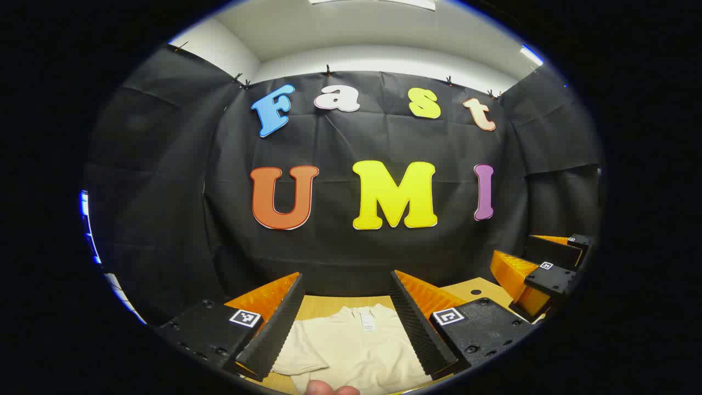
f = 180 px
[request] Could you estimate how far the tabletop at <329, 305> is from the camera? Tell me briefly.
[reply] 0.576m.
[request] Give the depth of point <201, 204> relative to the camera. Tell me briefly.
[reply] That's 0.609m.
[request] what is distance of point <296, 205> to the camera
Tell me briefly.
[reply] Close to 0.705m.
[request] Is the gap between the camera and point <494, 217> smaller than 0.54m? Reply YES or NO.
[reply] NO
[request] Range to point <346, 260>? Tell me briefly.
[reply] The depth is 0.683m.
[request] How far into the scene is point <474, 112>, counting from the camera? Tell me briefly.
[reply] That's 0.705m.
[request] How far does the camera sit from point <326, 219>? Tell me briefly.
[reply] 0.696m from the camera.
